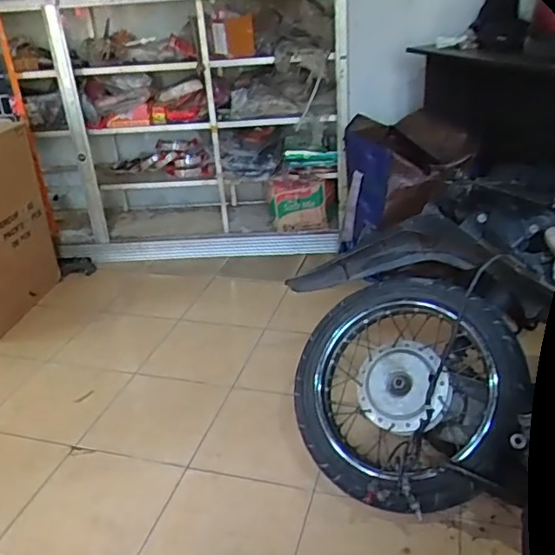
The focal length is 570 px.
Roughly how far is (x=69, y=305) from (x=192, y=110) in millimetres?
819

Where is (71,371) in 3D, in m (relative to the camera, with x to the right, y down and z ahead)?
(-0.582, 0.265, 1.610)

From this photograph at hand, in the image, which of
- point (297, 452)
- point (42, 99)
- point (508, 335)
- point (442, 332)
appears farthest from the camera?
point (42, 99)

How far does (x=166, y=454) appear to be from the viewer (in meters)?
1.305

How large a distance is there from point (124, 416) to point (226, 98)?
1.173 metres

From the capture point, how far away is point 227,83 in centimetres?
206.6

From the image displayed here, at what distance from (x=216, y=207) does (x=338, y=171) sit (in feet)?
1.875

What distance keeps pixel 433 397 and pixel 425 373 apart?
4.9 centimetres

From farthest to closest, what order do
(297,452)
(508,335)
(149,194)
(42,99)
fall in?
(149,194) → (42,99) → (297,452) → (508,335)

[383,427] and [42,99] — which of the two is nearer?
[383,427]

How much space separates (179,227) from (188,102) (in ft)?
1.583

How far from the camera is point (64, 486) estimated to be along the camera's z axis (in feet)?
4.096

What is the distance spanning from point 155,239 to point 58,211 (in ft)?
1.907

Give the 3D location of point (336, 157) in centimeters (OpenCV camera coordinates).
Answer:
(21.2, -43.3, 205.8)

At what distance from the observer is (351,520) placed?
3.684 ft

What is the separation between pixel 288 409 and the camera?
4.771 feet

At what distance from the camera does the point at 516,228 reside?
3.415 feet

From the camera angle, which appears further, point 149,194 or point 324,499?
point 149,194

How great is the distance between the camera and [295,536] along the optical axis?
1.100 metres

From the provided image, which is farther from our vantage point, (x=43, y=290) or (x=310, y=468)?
(x=43, y=290)

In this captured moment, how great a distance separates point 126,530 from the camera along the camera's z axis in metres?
1.138

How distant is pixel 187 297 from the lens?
196.8cm

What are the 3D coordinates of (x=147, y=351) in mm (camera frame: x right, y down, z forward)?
(-387, 219, 1694)
